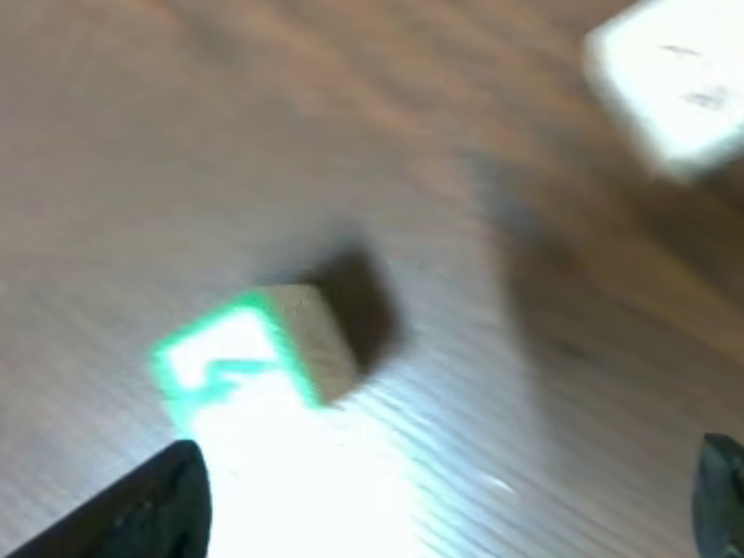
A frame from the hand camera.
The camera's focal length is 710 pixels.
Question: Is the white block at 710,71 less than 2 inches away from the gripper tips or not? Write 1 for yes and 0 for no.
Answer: 0

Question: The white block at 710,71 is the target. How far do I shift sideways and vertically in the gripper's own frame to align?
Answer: right by 2.0 inches, up by 1.8 inches

